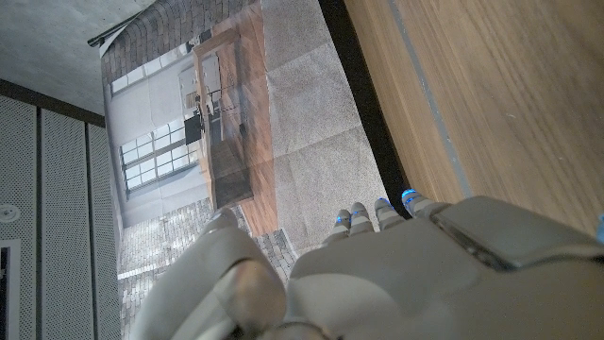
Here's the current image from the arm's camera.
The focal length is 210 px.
Point (x=373, y=37) sits 17.2 inches from the camera.
From the camera's viewpoint, the farther of point (x=301, y=54) and point (x=85, y=287) is point (x=85, y=287).
Along the camera's viewing axis, point (x=75, y=163) is 43.8 inches out.
